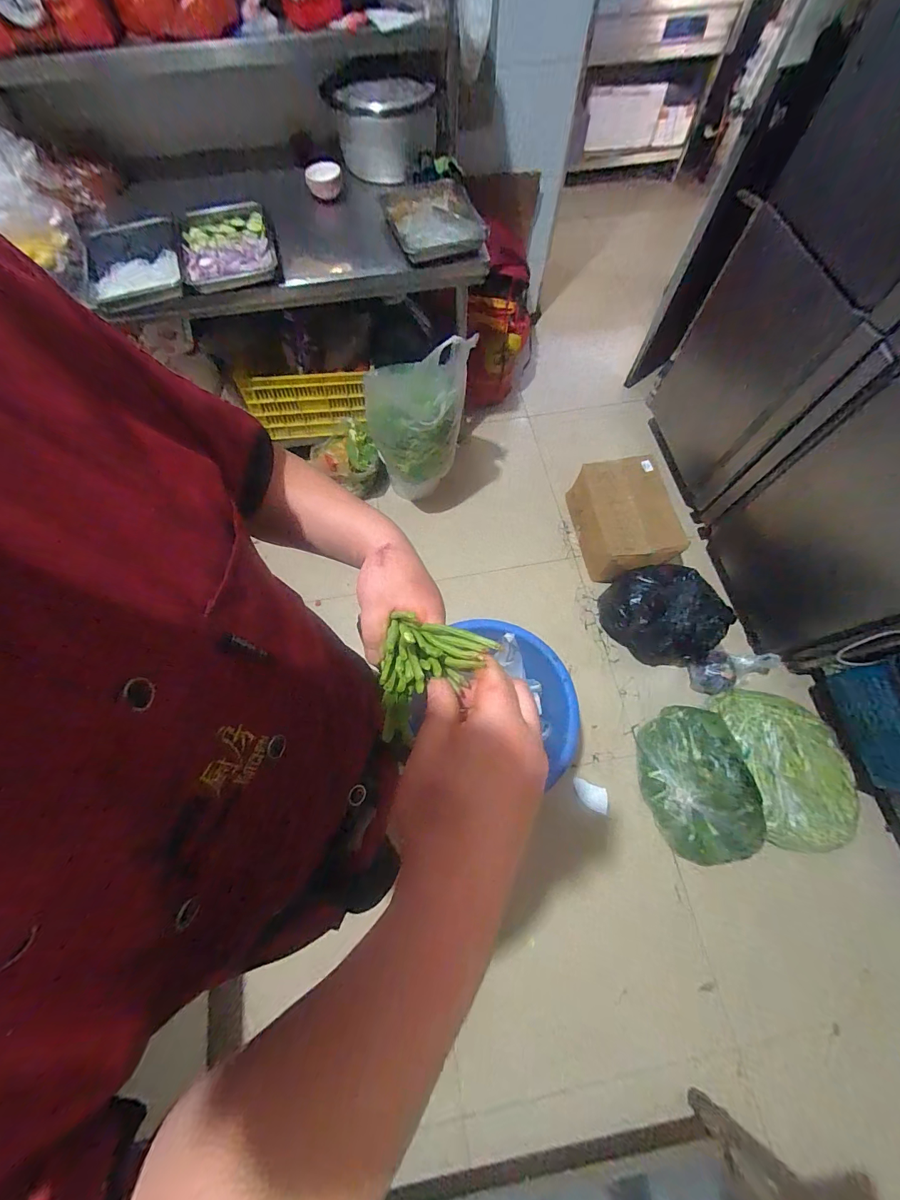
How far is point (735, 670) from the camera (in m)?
1.353
